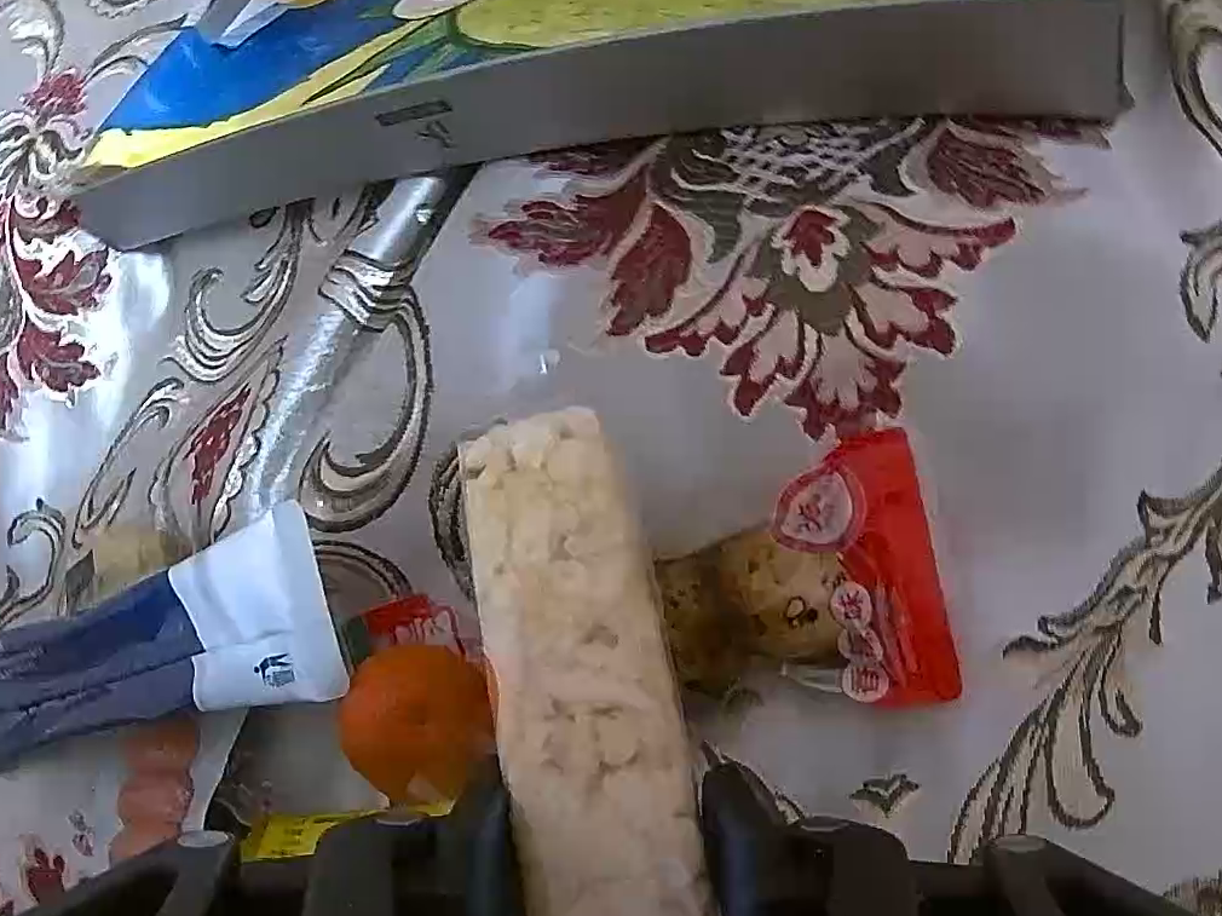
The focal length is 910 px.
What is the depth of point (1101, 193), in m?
0.161
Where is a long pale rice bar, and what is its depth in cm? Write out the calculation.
Location: (591, 731)
Edges: (500, 751), (680, 712)
Size in the image = √((680 − 500)² + (751 − 712)²) = 184 px
Real size ≈ 2.6 cm
Distance from the camera = focal length × real size ÷ size in the image = 910 × 2.6 ÷ 184 = 12.9 cm
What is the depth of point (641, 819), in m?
0.116
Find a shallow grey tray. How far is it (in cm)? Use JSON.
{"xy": [1041, 49], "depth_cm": 16.0}
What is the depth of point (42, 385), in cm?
30.0
